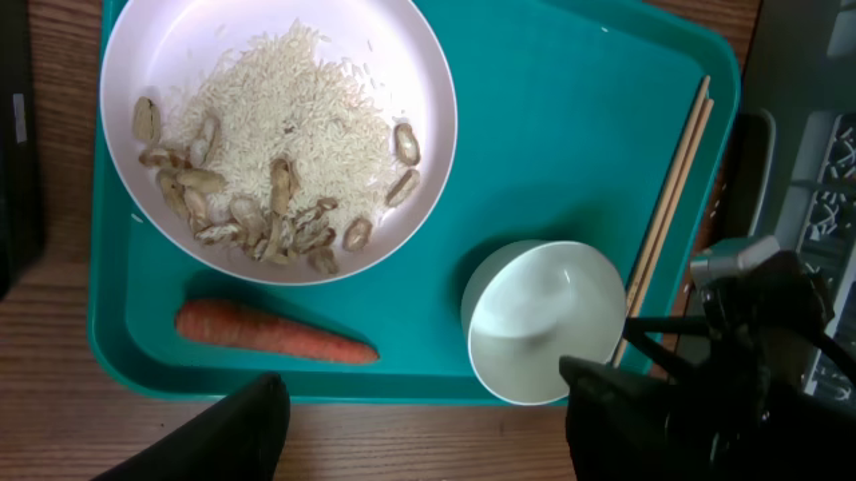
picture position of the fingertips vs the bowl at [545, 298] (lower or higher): lower
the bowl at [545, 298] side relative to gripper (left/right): right
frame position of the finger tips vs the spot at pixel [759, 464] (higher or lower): higher
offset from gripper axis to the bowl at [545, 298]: right: 8.9 centimeters; down: 11.4 centimeters
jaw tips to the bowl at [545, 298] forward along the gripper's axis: 21.1 centimeters
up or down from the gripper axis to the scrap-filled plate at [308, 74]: up
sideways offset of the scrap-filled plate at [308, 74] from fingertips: left: 6.8 centimeters
